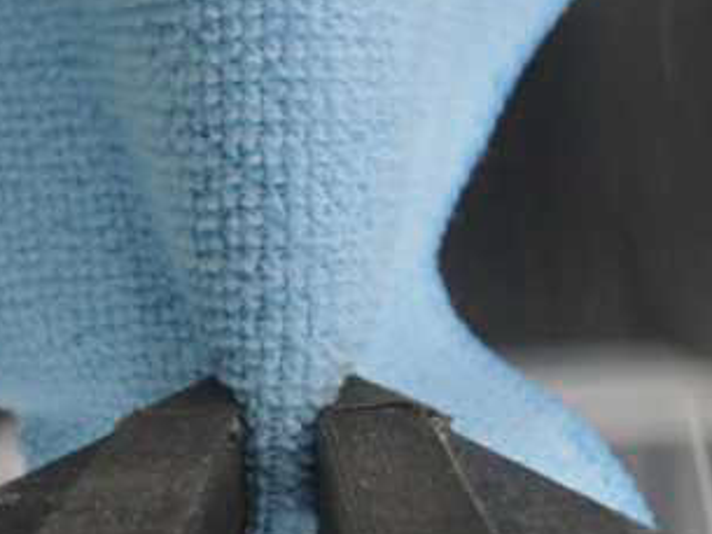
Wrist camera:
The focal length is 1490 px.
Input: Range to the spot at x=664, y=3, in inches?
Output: 14 in
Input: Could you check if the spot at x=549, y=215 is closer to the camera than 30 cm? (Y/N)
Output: N
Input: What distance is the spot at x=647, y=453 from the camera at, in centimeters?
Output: 36 cm
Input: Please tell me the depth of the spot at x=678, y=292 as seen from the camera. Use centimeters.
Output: 36 cm
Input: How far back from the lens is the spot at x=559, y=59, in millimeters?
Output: 354 mm
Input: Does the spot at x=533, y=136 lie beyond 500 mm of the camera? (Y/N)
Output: N
